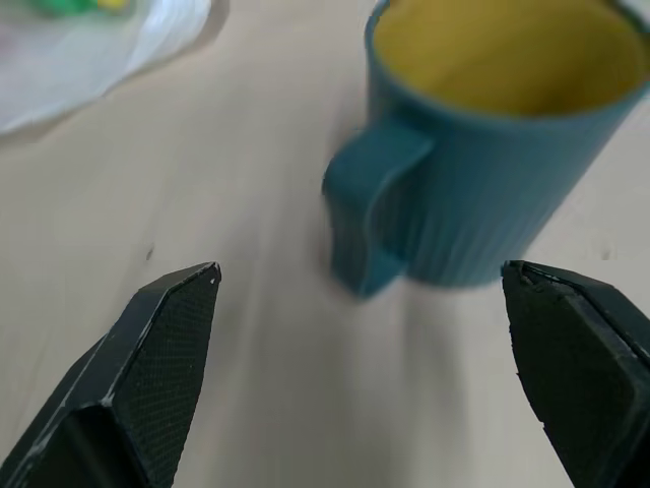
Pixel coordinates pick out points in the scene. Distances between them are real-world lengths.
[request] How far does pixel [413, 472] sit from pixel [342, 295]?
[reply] approx. 66 millimeters
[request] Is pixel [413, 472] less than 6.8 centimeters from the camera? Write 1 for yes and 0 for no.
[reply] 0
